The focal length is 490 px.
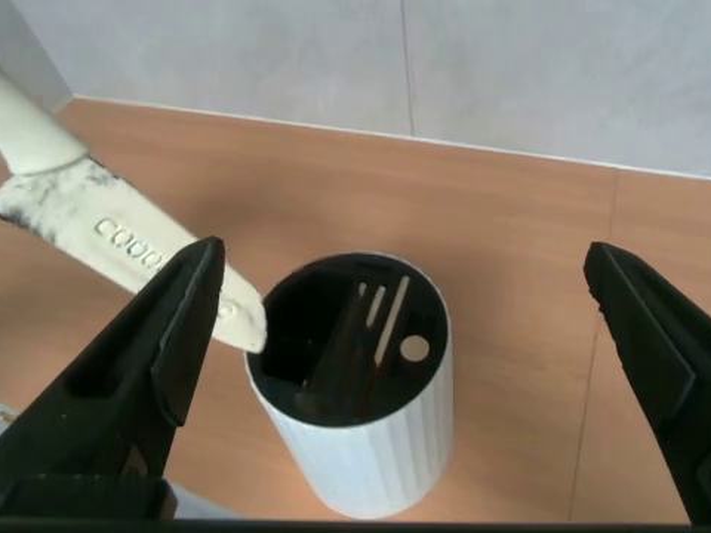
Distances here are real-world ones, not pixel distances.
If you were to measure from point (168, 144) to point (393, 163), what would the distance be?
18.07 inches

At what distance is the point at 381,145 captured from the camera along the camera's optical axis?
81.1 cm

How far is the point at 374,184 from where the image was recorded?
0.777 metres

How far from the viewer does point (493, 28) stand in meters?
0.606

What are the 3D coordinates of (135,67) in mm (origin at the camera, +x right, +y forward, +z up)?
(-425, 946, 386)

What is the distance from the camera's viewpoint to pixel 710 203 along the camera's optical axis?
624 millimetres

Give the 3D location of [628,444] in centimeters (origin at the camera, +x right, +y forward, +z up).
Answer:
(26.4, 45.5, -17.3)

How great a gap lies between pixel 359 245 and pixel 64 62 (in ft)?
2.654

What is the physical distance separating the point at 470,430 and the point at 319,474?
0.589 feet

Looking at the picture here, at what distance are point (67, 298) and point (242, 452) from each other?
0.406m

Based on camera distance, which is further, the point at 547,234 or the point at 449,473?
the point at 547,234

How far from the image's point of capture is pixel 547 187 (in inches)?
27.55

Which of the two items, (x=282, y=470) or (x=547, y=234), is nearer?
(x=282, y=470)

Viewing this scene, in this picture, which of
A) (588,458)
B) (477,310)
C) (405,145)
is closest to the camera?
(588,458)

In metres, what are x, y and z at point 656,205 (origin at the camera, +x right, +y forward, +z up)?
(0.407, 0.634, 0.083)

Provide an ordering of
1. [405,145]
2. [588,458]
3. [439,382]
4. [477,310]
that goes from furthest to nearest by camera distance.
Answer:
1. [405,145]
2. [477,310]
3. [588,458]
4. [439,382]

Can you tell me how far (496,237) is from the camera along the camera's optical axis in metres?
0.663

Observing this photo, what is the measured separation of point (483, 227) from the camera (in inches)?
26.67

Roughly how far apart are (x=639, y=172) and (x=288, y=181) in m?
0.540

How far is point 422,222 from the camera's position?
71.0 cm

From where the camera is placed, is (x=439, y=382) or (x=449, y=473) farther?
(x=449, y=473)

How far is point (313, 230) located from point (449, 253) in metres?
0.213

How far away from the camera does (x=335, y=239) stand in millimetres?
719
